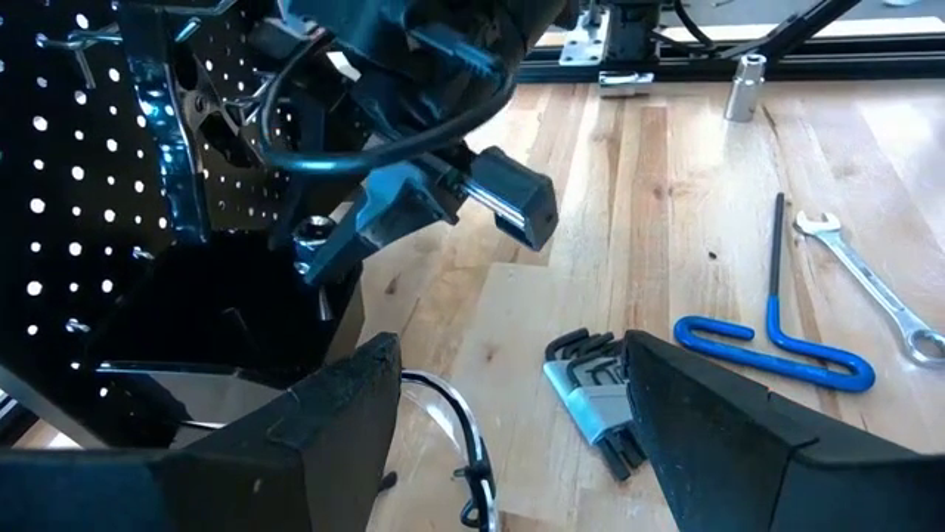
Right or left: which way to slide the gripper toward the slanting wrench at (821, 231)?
Confirmed: right.

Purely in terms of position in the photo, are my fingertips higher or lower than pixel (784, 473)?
In the photo, the fingertips appear higher than pixel (784, 473).

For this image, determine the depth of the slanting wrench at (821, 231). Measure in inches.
The slanting wrench at (821, 231) sits about 13.7 inches away.

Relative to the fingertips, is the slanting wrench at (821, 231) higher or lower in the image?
The slanting wrench at (821, 231) is higher in the image.

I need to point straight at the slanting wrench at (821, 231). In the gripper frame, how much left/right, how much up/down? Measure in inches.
Aligning the claw with the slanting wrench at (821, 231) in the gripper's own frame takes 9.6 inches right and 1.4 inches down.

